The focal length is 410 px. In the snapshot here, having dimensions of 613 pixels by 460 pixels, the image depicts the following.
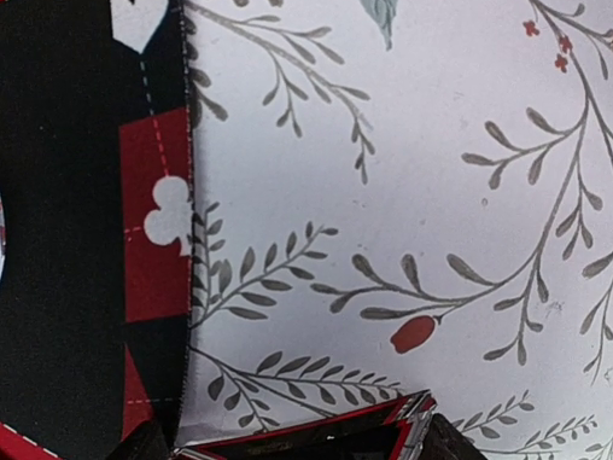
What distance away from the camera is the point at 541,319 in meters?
0.09

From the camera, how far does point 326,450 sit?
0.09 metres

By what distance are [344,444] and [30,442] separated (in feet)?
0.31

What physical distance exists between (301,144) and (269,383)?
54 millimetres

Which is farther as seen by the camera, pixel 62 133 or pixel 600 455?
pixel 600 455

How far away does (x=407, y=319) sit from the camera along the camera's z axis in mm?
89

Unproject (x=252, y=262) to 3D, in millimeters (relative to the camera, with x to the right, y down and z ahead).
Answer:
(-11, 7, 85)

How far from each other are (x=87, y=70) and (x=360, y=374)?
0.09 metres

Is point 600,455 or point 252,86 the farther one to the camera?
point 600,455

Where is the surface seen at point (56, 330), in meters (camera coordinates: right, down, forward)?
(-0.061, 0.025, 0.086)

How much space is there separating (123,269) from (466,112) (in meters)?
0.08

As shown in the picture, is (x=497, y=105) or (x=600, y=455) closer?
(x=497, y=105)

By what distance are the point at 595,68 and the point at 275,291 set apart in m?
0.09

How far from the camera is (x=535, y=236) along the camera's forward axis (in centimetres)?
8.5

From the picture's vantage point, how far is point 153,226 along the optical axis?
3.20 inches

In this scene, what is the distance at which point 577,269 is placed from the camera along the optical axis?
8.8cm

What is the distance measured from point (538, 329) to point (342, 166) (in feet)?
0.21

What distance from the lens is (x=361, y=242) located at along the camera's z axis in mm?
85

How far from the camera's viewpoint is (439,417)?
8.9 cm

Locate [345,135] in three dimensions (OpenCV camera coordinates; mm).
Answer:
(8, -19, 80)

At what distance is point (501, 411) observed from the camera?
0.311ft
